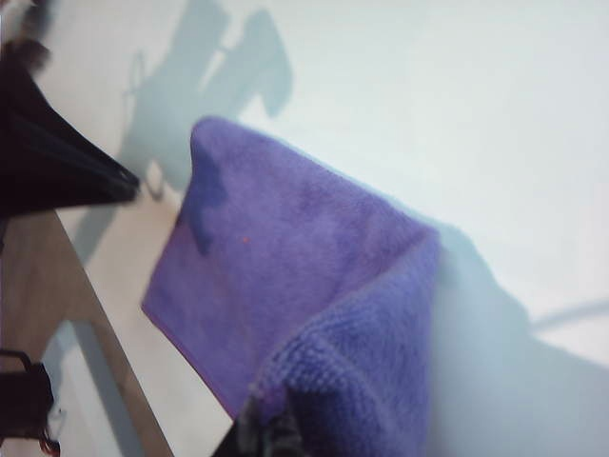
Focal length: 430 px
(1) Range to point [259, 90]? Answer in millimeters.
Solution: 285 millimeters
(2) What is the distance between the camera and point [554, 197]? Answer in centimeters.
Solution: 16.5 centimeters
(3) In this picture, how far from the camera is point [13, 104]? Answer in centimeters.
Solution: 21.4 centimeters
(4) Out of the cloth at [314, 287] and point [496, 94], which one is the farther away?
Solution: the cloth at [314, 287]
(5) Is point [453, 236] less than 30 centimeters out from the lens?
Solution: yes
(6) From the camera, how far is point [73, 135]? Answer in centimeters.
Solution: 22.9 centimeters
